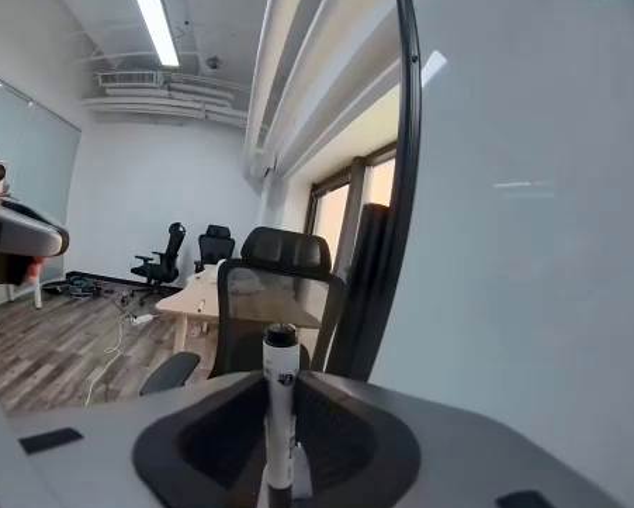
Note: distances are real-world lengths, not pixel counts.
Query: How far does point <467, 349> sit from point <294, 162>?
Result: 239 centimetres
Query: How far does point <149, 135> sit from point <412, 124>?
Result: 372 centimetres
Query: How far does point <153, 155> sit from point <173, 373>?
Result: 329 centimetres
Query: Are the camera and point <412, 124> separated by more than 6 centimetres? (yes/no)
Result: yes
